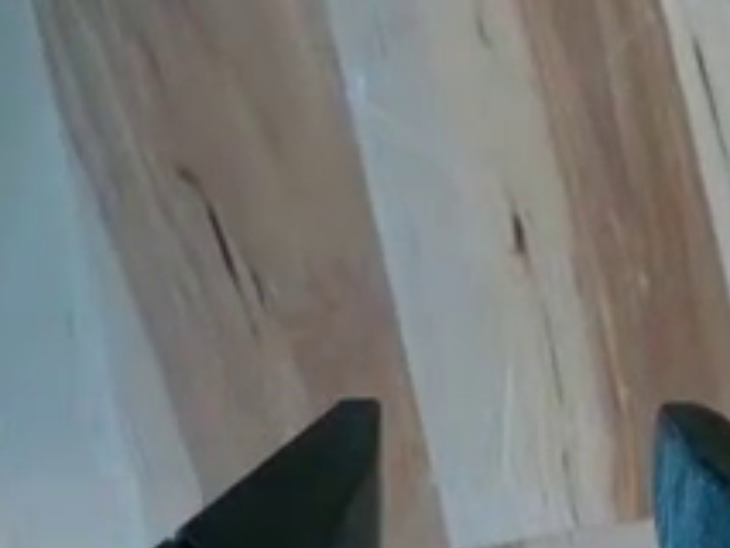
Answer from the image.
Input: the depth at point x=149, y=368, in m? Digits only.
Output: 0.165
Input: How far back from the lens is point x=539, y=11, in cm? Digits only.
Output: 15.1
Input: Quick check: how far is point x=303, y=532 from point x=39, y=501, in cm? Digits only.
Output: 10.6
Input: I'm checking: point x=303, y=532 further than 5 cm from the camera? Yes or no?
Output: yes
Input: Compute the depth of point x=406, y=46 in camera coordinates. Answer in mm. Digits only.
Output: 156
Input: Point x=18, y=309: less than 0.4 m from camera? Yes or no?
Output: yes
